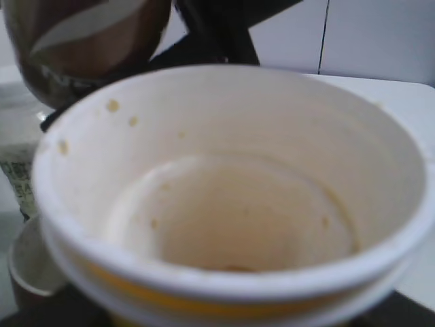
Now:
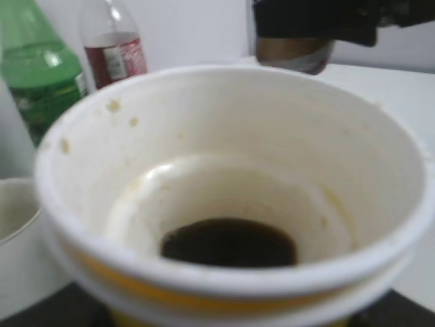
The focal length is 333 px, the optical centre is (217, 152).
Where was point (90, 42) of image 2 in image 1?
out of view
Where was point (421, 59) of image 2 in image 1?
[301, 61]
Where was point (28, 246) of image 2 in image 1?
out of view
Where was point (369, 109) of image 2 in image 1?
moved
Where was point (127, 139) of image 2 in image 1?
moved
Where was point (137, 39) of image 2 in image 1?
out of view
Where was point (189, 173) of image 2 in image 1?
moved
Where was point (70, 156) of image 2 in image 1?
moved
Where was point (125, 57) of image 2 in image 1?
out of view
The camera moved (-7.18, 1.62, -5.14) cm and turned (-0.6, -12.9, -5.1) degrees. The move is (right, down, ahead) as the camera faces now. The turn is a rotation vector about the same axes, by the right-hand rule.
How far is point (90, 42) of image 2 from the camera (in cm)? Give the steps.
Same point in image 1: out of view, so can't triangulate
Depth ~ 34.8 cm
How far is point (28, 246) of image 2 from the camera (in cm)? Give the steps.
Same point in image 1: out of view, so can't triangulate
Depth ~ 22.5 cm
